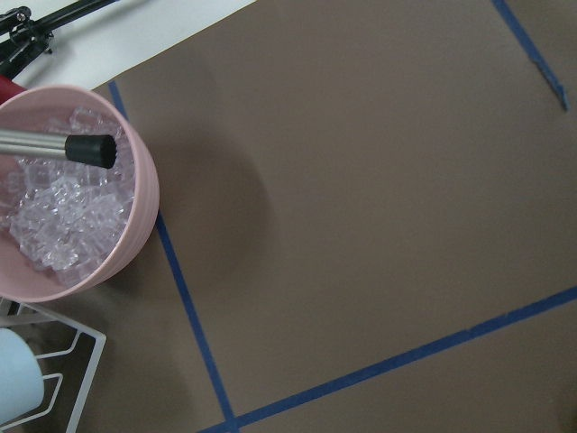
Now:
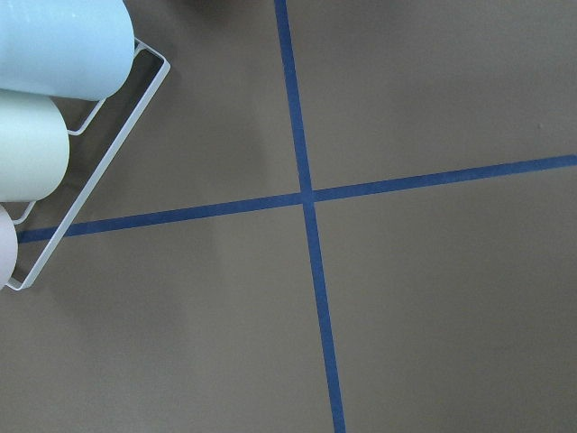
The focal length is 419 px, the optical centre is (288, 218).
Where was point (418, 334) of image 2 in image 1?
out of view
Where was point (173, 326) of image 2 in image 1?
out of view
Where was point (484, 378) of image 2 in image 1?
out of view
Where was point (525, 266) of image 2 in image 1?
out of view
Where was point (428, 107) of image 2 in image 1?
[315, 319]
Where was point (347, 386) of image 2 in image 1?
out of view
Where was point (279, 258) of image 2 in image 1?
out of view
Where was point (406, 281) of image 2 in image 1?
out of view
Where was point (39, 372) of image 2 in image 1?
out of view
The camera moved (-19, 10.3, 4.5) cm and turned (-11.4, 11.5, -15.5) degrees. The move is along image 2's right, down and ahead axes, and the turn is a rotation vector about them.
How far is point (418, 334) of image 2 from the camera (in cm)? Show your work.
Match in image 1: out of view, so can't triangulate
Estimated depth: about 36.2 cm
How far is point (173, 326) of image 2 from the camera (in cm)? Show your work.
Match in image 1: out of view, so can't triangulate
Estimated depth: about 36.0 cm
